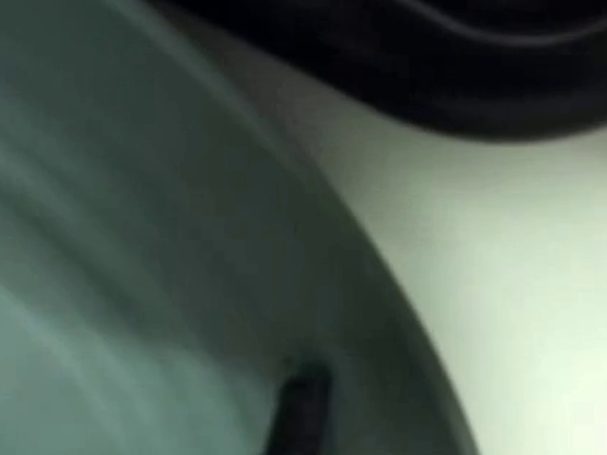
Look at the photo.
Depth to the spot at (216, 139), please. I need it in metres.
Answer:
Maybe 0.146 m.
Which of the spot at (474, 405) or the black tray at (496, 71) is the shorter distance from the camera?
Answer:
I'd say the black tray at (496, 71).
From the camera, how far is the spot at (490, 354) in metres?
Answer:
0.169 m from the camera.
